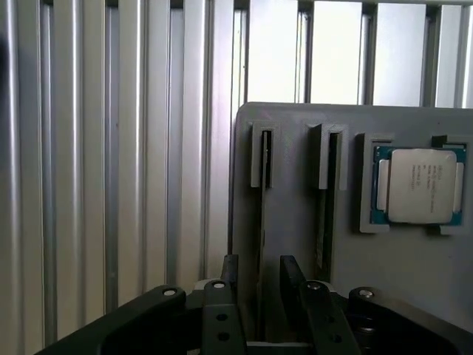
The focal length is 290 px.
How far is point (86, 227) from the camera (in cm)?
18.6
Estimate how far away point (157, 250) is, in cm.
18.6
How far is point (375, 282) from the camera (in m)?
0.180
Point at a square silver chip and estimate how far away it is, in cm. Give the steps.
Pixel: (423, 175)
Opposite edges: (419, 223), (424, 148)
Size in pixels = √((424 − 419)² + (223 − 148)²) = 75 px
Actual size ≈ 4.2 cm
Distance = focal length × actual size ÷ size in pixels = 290 × 4.2 ÷ 75 = 16.2 cm
